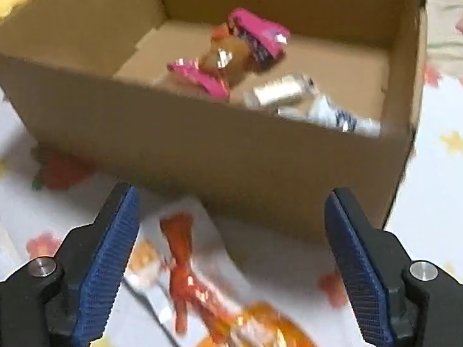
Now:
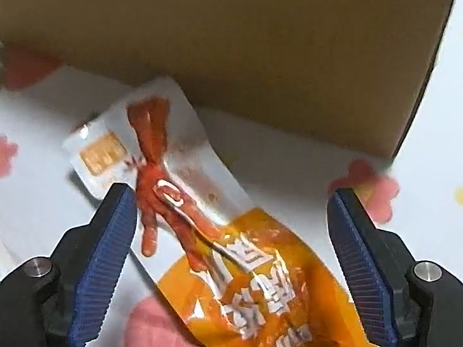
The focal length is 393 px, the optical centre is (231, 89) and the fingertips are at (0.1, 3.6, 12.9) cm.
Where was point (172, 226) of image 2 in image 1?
[199, 313]
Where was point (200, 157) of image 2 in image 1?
[218, 260]
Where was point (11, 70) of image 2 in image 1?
[49, 171]
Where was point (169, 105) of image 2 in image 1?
[193, 219]
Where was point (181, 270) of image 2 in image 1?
[206, 345]
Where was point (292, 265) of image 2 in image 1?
[289, 340]
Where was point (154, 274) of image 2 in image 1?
out of view
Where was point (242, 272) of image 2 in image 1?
[253, 346]
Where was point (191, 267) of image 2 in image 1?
[214, 343]
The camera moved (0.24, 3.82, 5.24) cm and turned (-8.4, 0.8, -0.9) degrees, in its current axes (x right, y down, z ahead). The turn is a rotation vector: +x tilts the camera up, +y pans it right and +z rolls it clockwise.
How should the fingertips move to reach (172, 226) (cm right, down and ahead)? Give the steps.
Same point in image 1: (199, 313)
Lens distortion: too large to triangulate
Estimated depth ≈ 16.4 cm
Right of the camera ≈ -2.6 cm
Down from the camera ≈ 6.0 cm
Offset = (right, down, depth) - fingertips = (-2.6, 6.0, 16.4) - (0.1, 3.6, 12.9) = (-2.7, 2.4, 3.5) cm
Between the fingers? no
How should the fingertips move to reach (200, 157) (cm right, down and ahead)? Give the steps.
Same point in image 1: (218, 260)
Lens distortion: too large to triangulate
Estimated depth ≈ 18.0 cm
Right of the camera = (x - centre x) · depth / focal length = (200 - 231) · 18.0 / 393 = -1.4 cm
Down from the camera = (y - centre y) · depth / focal length = (157 - 89) · 18.0 / 393 = 3.1 cm
Offset = (right, down, depth) - fingertips = (-1.4, 3.1, 18.0) - (0.1, 3.6, 12.9) = (-1.5, -0.5, 5.1) cm
Between the fingers? no
